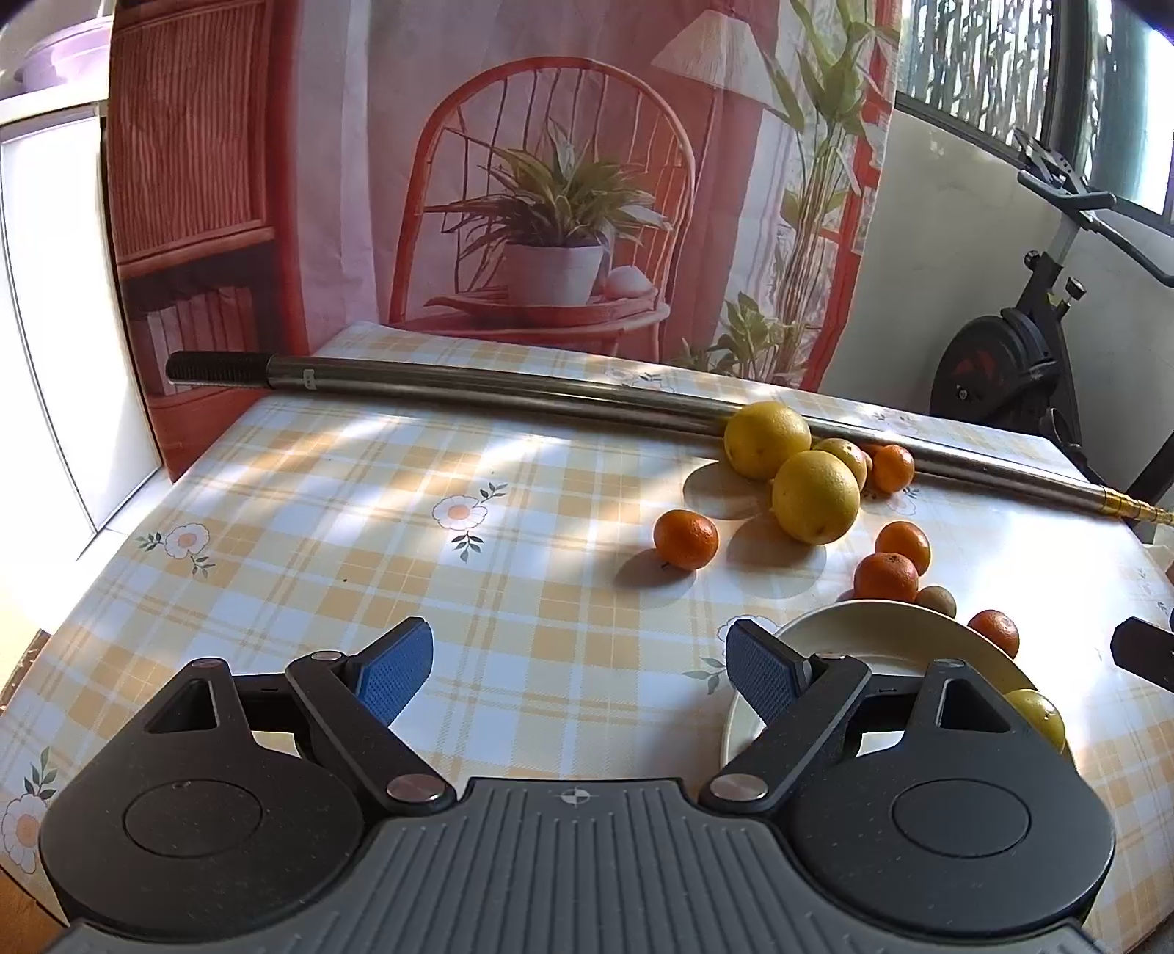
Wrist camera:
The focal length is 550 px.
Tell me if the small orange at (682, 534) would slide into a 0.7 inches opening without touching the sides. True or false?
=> false
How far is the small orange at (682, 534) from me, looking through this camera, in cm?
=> 27.0 centimetres
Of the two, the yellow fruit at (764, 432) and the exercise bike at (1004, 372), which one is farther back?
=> the exercise bike
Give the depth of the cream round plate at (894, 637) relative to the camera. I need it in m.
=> 0.234 metres
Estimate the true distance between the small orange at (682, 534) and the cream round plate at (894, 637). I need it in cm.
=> 12.3 centimetres
